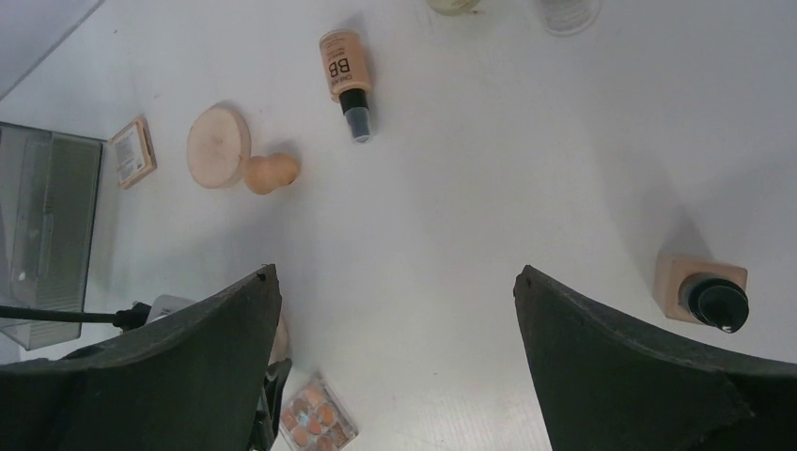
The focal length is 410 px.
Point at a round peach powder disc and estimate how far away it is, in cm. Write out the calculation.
Position in the image: (220, 140)
Edge pixels: (218, 105), (218, 187)
Size in the image = 187 - 105 = 82 px
Physical size ~ 9.0 cm
Distance from the camera = focal length * physical size / size in the image = 410 * 9.0 / 82 = 45.0 cm
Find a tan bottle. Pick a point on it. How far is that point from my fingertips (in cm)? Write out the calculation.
Where the fingertips would meet: at (397, 271), depth ~ 14.9 cm
Tan bottle: at (347, 77), depth ~ 33.8 cm
Forward = object depth - fingertip depth = 33.8 - 14.9 = 18.9 cm
Right of the fingertips ~ -4.4 cm
Down from the fingertips ~ -14.1 cm
Straight-line distance = sqrt(forward**2 + right**2 + down**2) = sqrt(18.9**2 + (-4.4)**2 + (-14.1)**2) = 24.0 cm
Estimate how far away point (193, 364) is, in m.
0.085
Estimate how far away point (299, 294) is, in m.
0.400
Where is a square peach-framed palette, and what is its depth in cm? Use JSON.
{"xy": [317, 425], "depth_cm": 38.4}
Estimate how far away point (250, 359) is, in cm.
11.6
